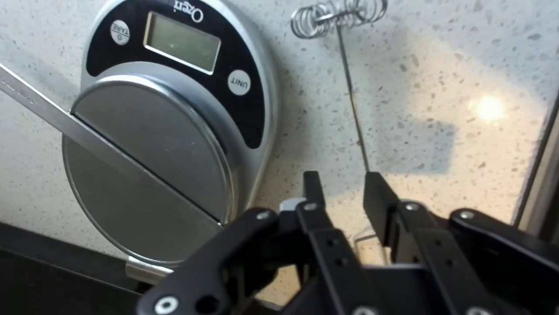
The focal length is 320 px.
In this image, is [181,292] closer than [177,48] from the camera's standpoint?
Yes

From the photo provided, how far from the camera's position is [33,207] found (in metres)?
0.340

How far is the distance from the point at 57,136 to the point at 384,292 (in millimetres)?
315

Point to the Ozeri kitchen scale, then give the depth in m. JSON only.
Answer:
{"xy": [238, 110], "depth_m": 0.203}

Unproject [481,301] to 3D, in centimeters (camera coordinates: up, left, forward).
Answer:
(-3.2, -4.5, 7.2)

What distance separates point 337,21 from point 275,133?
78 mm

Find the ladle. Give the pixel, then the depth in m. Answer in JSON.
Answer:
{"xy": [94, 140], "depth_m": 0.224}

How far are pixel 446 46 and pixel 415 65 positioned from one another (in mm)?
18

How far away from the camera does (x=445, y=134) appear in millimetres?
191

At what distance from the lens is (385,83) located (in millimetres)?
192

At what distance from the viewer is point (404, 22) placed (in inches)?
7.05

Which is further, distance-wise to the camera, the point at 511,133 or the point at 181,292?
the point at 511,133

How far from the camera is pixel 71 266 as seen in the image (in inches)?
12.34

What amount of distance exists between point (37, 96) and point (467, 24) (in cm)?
28.1

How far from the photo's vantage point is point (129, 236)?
24.6cm

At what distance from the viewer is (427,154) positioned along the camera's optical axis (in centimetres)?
19.7

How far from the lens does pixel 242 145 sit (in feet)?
0.684

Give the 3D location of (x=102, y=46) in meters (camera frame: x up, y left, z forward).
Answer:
(0.077, 0.122, 0.219)

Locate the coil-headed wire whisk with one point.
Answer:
(352, 100)
